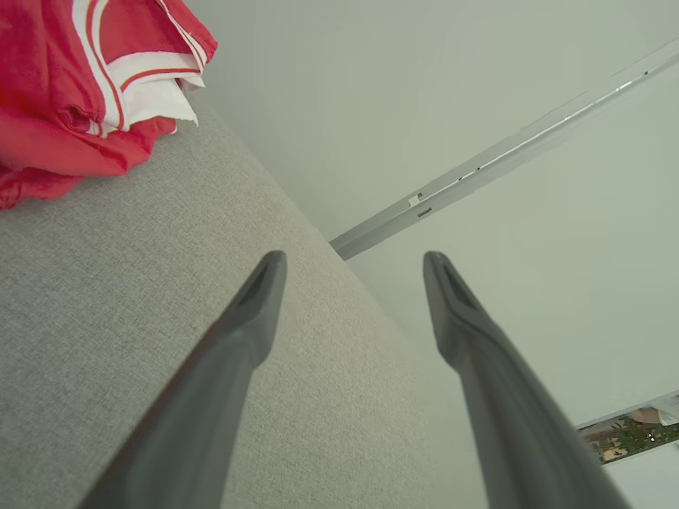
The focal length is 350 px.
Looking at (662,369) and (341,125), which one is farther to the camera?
(662,369)

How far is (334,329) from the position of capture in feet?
1.32

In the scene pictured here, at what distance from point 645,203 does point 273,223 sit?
88.1cm

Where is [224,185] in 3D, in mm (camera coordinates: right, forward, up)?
(-117, 350, 71)

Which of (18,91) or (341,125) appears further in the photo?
(341,125)

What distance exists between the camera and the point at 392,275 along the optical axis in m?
0.92

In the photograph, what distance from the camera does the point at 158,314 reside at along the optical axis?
0.727 ft

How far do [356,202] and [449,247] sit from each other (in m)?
0.27

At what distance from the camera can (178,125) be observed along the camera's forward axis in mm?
336

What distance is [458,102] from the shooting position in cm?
68.1

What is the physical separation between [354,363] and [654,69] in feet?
2.62

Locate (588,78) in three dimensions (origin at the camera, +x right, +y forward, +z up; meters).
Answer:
(0.488, 0.647, 0.345)

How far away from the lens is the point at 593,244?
0.84 meters

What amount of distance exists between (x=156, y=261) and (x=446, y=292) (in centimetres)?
21.3

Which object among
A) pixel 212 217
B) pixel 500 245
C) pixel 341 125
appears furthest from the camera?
pixel 500 245

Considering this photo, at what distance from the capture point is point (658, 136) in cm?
70.0

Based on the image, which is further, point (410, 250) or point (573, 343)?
point (573, 343)

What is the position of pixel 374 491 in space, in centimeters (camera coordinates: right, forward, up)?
(3.3, 32.5, -22.2)

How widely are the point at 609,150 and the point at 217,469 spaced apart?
0.94m

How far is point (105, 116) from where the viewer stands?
19.3 cm

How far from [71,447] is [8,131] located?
0.15m

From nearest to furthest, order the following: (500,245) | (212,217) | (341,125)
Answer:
(212,217), (341,125), (500,245)

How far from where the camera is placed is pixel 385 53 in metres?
0.64
